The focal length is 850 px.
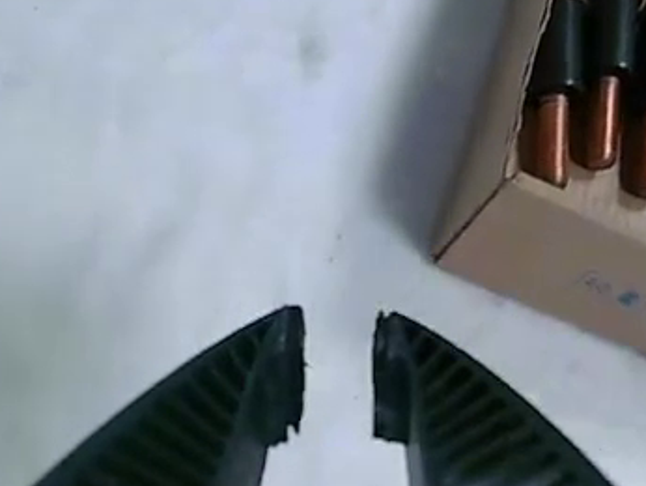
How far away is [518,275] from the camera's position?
0.230 m

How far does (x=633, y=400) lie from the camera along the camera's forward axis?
23.7 centimetres

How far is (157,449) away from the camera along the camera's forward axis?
0.104 meters

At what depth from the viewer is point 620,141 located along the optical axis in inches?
10.63

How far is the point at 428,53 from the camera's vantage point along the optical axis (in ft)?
0.873

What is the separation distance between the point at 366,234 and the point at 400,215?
1.2 cm

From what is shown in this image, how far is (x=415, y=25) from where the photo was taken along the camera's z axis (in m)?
0.270

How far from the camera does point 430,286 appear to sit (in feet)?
0.774

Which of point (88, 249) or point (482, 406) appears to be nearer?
point (482, 406)

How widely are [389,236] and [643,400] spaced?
8.5cm

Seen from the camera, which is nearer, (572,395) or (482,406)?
(482,406)

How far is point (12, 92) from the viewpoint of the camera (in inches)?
9.26

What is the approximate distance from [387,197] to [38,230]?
0.094 metres

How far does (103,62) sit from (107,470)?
0.555 feet

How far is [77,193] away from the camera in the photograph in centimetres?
22.5

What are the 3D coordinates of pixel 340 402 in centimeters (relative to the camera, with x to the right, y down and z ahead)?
(0.5, 4.0, 21.5)

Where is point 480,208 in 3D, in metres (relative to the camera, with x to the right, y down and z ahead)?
(0.039, -0.008, 0.207)

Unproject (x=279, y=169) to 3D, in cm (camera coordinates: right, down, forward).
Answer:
(-1.2, -2.1, 23.9)

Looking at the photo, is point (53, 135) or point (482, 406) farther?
point (53, 135)

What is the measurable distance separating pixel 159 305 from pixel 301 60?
0.090 meters

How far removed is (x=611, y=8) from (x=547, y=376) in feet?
0.402
